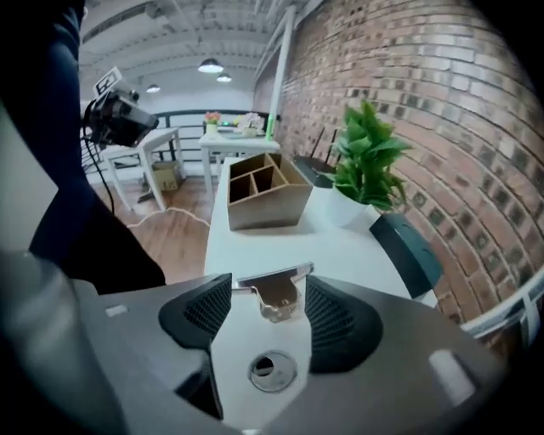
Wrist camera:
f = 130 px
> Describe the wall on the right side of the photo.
It is a brick wall with reddish, tan and dark bricks.
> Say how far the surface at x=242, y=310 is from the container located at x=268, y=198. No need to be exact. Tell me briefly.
approx 19 cm
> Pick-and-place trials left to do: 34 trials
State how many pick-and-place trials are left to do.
34 trials
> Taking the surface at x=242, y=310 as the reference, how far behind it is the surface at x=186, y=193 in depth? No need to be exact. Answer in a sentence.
The gap is 125 cm.
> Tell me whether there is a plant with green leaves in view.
Yes, there is a plant with green leaves in a white pot.
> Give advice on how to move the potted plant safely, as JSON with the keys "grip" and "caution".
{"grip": "Hold the white pot rather than the leaves", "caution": "Keep it upright and avoid bending the leaves"}
